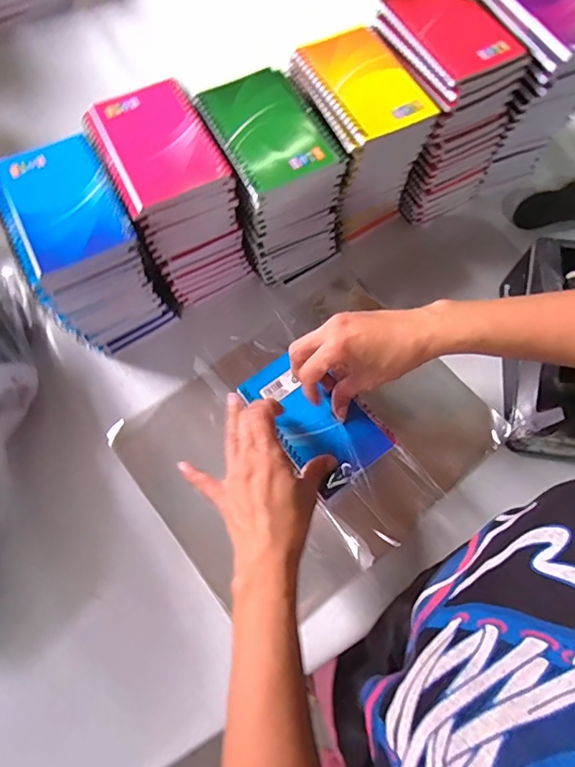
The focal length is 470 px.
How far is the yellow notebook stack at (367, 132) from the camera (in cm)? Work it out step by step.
Endpoints: (340, 33), (394, 214)
Physical size: about 20.2 cm
Size in the image = sqrt((394 - 340)^2 + (214 - 33)^2) = 189 px
Distance from the camera = focal length * physical size / size in the image = 470 * 20.2 / 189 = 50.2 cm
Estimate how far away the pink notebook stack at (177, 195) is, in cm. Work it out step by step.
Endpoints: (130, 92), (225, 289)
Physical size: about 22.1 cm
Size in the image = sqrt((225 - 130)^2 + (289 - 92)^2) = 219 px
Distance from the camera = focal length * physical size / size in the image = 470 * 22.1 / 219 = 47.4 cm
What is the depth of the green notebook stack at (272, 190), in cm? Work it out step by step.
Endpoints: (249, 74), (317, 266)
Physical size: about 21.0 cm
Size in the image = sqrt((317 - 249)^2 + (266 - 74)^2) = 204 px
Distance from the camera = focal length * physical size / size in the image = 470 * 21.0 / 204 = 48.4 cm
